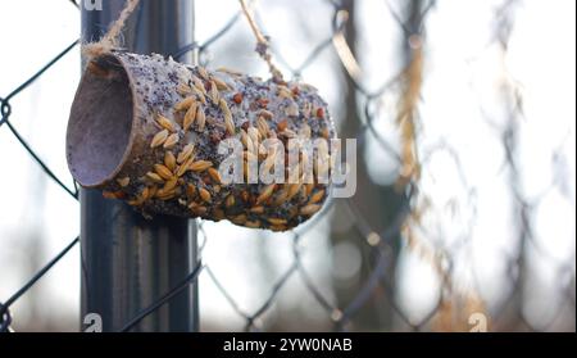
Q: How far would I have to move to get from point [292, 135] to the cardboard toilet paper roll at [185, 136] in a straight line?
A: About 0.053 meters.
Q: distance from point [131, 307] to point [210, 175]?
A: About 0.060 meters.
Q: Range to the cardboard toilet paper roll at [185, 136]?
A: About 0.519 meters.
